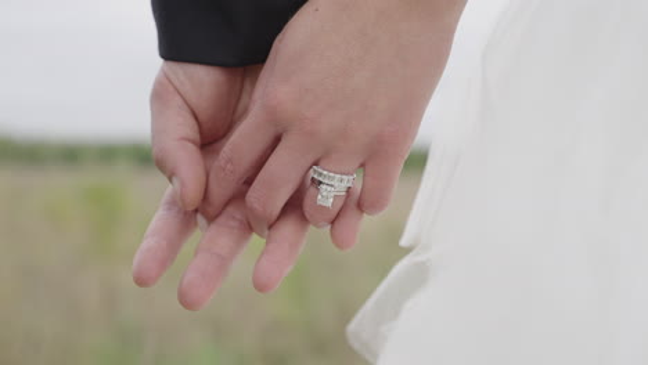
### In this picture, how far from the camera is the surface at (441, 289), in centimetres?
around 53 cm

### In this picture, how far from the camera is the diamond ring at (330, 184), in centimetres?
around 58 cm

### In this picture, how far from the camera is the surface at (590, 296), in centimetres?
around 51 cm

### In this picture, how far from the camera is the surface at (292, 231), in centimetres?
around 60 cm

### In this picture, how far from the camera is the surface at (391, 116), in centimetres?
around 56 cm

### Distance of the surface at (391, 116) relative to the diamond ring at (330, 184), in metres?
around 0.04 m

